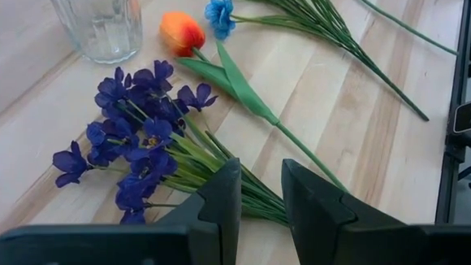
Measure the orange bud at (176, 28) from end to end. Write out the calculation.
Actual size ≈ 3.9 cm
Endpoints: (164, 15), (193, 47)
Size in the image = √((193 − 164)² + (47 − 15)²) = 43 px
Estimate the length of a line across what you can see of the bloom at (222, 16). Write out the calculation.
Actual size ≈ 2.5 cm
Endpoints: (209, 23), (232, 11)
Size in the image = √((232 − 209)² + (23 − 11)²) = 26 px
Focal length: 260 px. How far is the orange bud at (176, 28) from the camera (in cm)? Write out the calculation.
Distance from the camera = focal length × actual size / size in the image = 260 × 3.9 / 43 = 23.6 cm
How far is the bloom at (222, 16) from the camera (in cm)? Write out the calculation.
Distance from the camera = focal length × actual size / size in the image = 260 × 2.5 / 26 = 25.0 cm
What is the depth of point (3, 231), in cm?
16.8
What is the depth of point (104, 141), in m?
0.178
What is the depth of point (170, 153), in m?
0.187
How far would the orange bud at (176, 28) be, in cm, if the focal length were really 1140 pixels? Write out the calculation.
Distance from the camera = focal length × actual size / size in the image = 1140 × 3.9 / 43 = 103.4 cm
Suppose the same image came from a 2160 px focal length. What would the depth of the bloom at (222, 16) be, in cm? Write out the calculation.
Distance from the camera = focal length × actual size / size in the image = 2160 × 2.5 / 26 = 207.7 cm
